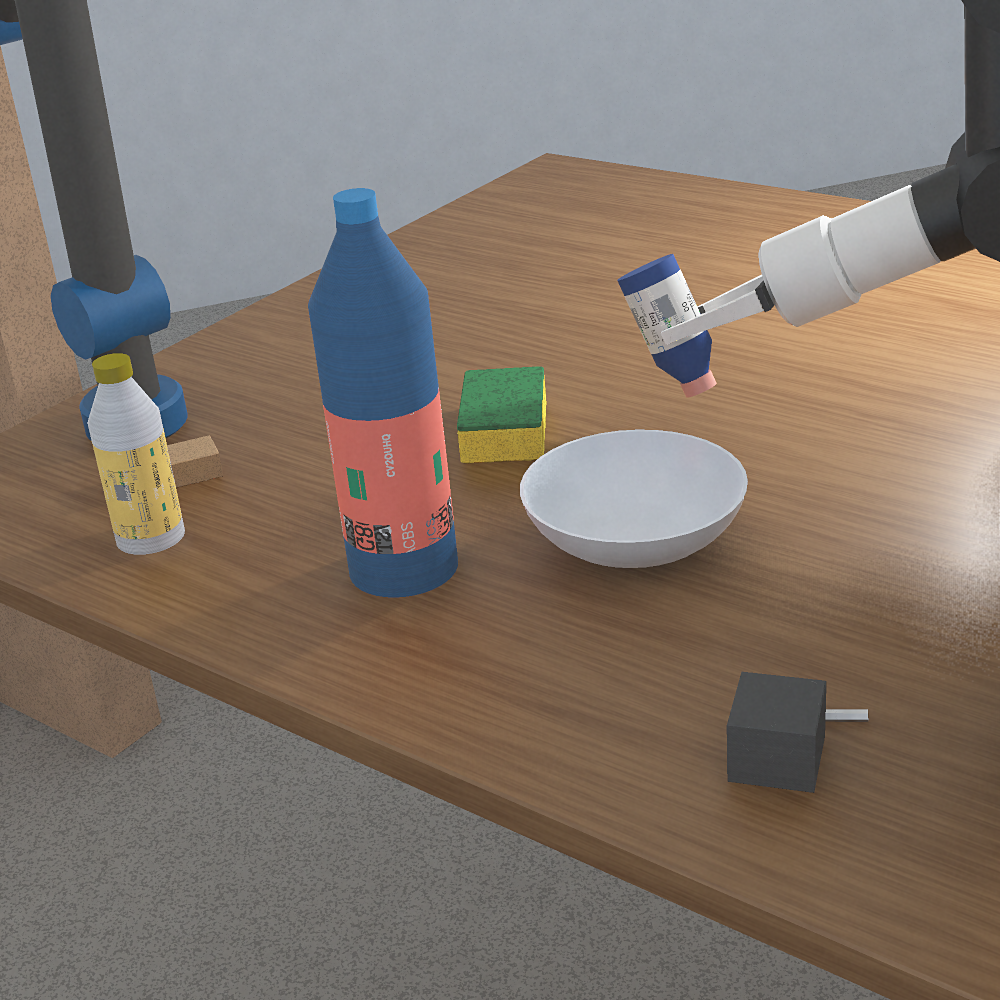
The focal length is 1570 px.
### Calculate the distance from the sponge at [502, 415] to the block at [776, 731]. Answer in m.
Approx. 0.50 m

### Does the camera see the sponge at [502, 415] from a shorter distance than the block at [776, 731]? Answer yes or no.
No

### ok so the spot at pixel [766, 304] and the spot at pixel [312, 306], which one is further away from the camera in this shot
The spot at pixel [766, 304]

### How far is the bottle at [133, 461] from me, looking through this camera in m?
Approx. 1.27 m

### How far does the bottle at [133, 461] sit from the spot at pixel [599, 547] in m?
Approx. 0.39 m

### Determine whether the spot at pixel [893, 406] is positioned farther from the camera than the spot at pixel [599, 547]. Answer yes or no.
Yes

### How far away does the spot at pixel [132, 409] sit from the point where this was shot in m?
Approx. 1.26 m

